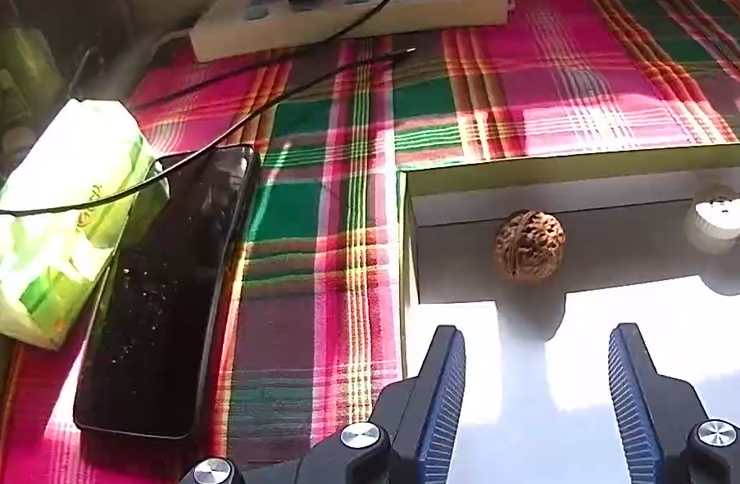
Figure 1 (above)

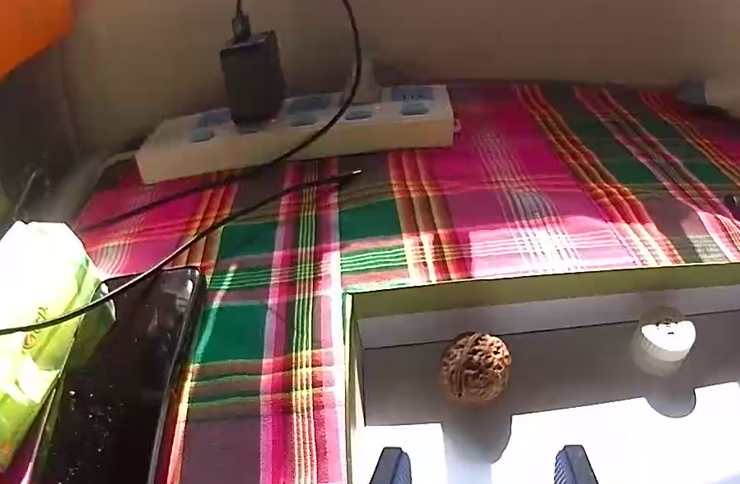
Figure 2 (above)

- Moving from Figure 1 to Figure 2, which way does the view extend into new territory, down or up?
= up
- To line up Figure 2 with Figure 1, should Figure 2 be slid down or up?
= up
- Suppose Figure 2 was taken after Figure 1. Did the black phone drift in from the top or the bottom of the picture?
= the top
